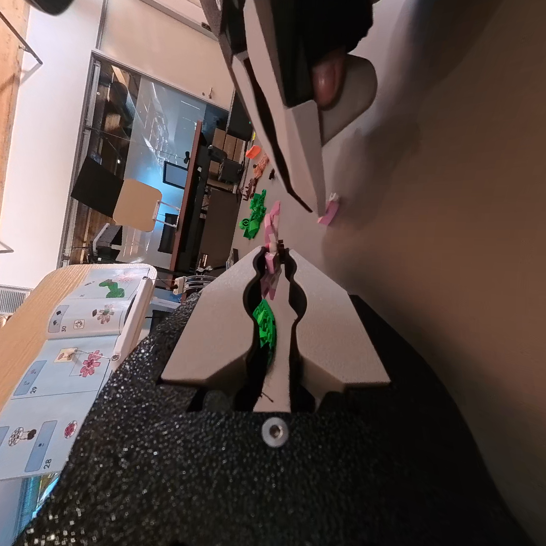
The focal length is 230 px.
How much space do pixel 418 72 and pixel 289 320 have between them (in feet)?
0.556

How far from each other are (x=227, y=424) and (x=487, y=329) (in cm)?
8.0

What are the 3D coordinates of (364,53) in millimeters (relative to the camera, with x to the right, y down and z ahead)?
(65, -156, 163)

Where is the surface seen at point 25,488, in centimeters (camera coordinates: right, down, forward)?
(-363.4, 316.3, 336.3)

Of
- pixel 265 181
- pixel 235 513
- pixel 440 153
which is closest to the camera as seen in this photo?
pixel 235 513

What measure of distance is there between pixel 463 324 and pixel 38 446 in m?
0.489

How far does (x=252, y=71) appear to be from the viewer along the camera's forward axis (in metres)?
0.127

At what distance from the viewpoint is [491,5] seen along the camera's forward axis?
8.7 cm

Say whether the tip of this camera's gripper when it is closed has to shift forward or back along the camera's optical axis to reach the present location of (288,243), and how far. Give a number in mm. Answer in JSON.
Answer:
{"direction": "forward", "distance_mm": 73}

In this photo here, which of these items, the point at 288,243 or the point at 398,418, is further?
the point at 288,243

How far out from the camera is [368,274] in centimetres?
11.9

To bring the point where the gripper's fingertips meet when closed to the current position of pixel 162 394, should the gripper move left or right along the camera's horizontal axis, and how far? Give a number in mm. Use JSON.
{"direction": "left", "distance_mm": 29}

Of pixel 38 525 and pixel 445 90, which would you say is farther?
pixel 445 90

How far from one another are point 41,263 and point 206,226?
391.7 cm

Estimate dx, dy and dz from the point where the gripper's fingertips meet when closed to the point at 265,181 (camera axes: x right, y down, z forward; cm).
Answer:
(-1.2, -12.6, 20.3)

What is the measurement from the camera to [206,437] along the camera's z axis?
0.160 feet

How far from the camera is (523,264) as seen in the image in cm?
6.5

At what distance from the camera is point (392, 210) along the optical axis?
0.113 meters

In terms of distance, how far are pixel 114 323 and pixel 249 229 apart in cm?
31.5

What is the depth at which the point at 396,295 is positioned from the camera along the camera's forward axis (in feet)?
0.334

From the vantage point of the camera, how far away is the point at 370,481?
43 millimetres

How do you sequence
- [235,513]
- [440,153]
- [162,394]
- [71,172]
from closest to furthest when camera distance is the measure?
1. [235,513]
2. [162,394]
3. [440,153]
4. [71,172]

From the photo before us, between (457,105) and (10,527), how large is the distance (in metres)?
6.173

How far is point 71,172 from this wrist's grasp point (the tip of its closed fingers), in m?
4.289

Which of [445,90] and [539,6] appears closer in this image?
[539,6]

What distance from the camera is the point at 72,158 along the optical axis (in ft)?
10.255

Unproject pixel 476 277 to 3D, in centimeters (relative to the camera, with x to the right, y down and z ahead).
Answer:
(6.7, 0.2, 7.5)
